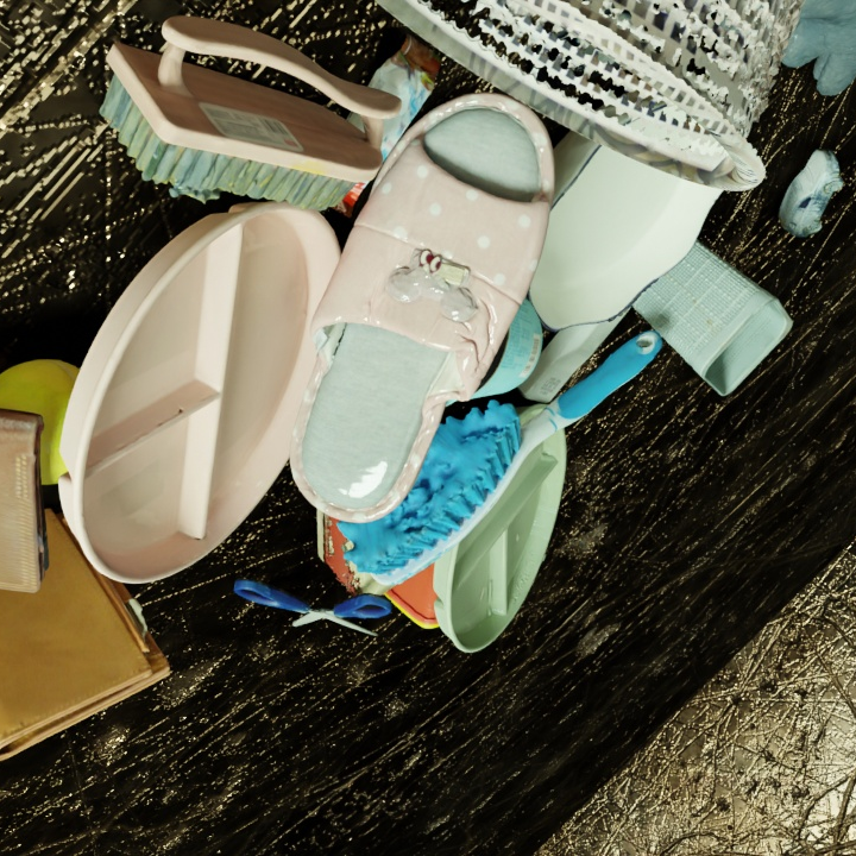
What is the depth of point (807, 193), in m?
1.006
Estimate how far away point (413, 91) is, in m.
0.592
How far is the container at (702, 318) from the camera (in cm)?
95.9
